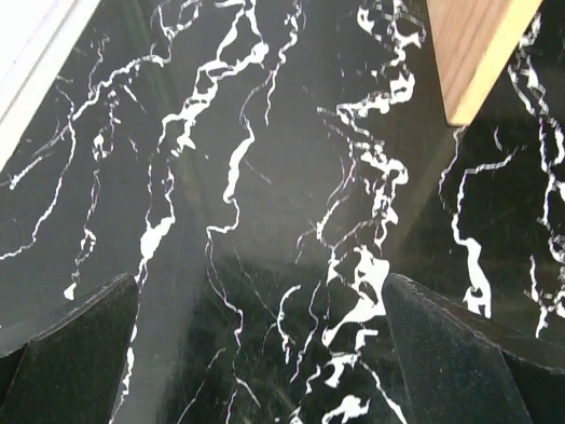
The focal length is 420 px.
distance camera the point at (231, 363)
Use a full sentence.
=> The distance from the camera to the point at (231, 363) is 201mm.
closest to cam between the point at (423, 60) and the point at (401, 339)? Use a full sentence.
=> Comparing the point at (423, 60) with the point at (401, 339), the nearer to the camera is the point at (401, 339).
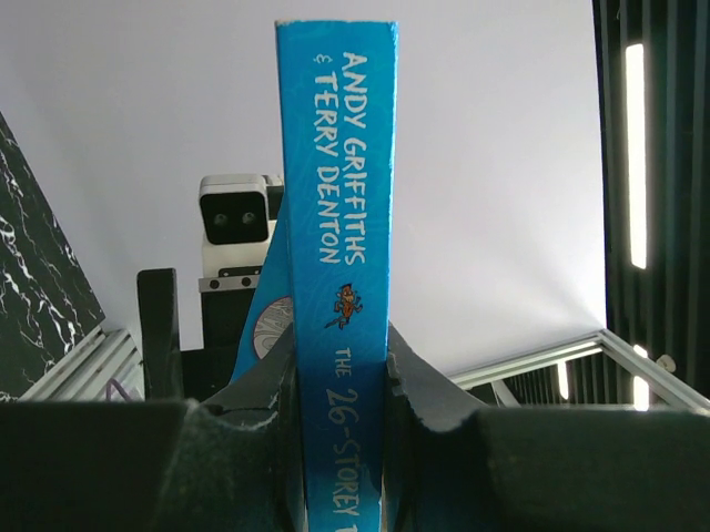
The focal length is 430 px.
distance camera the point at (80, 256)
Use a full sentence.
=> The distance from the camera to the point at (80, 256) is 744mm.
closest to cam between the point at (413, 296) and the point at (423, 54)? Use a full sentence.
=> Comparing the point at (413, 296) with the point at (423, 54), the nearer to the camera is the point at (423, 54).
